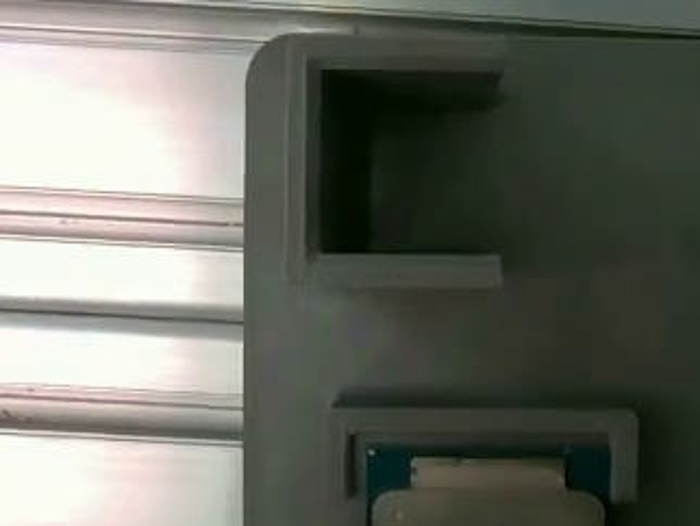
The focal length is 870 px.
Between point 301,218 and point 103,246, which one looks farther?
point 103,246

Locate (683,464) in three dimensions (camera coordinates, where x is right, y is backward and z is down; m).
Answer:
(0.066, -0.164, 0.040)

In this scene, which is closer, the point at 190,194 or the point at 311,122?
the point at 311,122

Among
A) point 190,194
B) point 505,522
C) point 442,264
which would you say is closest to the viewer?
point 442,264

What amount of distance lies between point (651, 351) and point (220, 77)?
10.2 centimetres

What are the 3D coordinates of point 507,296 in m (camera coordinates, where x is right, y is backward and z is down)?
(0.031, -0.166, 0.007)

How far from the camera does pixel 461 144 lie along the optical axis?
0.167 m

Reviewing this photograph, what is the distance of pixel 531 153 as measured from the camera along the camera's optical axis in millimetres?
165

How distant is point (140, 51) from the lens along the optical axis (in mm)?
179

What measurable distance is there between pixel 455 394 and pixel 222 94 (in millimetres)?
76

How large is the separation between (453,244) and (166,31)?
0.073 m

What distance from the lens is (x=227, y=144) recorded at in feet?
0.582

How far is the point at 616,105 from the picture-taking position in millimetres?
163

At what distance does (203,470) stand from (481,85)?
9.6cm

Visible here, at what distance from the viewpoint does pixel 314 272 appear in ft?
0.430

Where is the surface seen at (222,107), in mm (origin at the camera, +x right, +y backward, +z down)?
(-25, -177, -31)

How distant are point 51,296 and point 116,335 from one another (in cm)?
1.6

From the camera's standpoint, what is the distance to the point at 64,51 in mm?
180

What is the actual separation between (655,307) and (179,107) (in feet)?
0.338

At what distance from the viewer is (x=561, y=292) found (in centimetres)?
16.5

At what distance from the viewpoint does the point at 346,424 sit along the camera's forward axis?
0.159m

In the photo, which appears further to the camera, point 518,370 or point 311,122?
point 518,370

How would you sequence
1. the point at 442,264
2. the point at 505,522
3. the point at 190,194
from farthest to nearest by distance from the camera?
the point at 190,194, the point at 505,522, the point at 442,264
